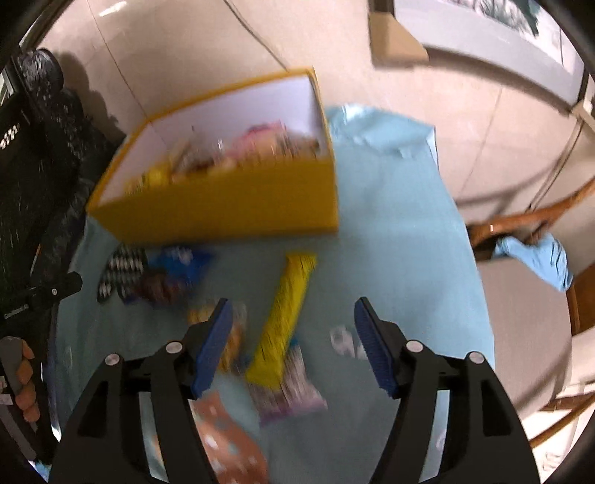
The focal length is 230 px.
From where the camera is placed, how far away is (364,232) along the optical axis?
254 mm

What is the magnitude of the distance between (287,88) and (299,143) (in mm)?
112

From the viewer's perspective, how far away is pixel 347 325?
0.694 feet

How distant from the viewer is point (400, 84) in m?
0.319

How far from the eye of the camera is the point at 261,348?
0.186 m

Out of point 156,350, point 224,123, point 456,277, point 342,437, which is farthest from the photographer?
point 224,123

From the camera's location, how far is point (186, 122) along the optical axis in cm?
34.2

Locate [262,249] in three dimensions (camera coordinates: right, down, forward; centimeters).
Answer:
(-3.9, 0.7, 26.9)

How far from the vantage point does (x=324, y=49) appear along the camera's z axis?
0.912ft

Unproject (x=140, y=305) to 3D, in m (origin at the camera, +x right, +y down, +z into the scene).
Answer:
(-0.218, 0.086, 0.262)

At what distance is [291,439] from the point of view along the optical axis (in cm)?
16.0

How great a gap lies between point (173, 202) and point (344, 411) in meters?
0.261

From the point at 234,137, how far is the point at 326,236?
0.268 m

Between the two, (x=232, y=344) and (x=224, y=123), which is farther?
(x=224, y=123)

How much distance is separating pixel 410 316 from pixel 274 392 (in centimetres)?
14.8

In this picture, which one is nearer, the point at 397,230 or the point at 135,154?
the point at 397,230

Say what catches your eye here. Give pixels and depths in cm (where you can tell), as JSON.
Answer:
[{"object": "purple packet", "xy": [293, 390], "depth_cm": 17.1}, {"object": "blue rag", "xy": [539, 260]}, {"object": "wicker chair", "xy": [521, 220]}, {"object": "yellow bar", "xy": [286, 317], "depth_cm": 20.3}, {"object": "yellow box", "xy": [222, 208], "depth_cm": 21.4}]

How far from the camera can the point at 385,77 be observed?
12.34 inches
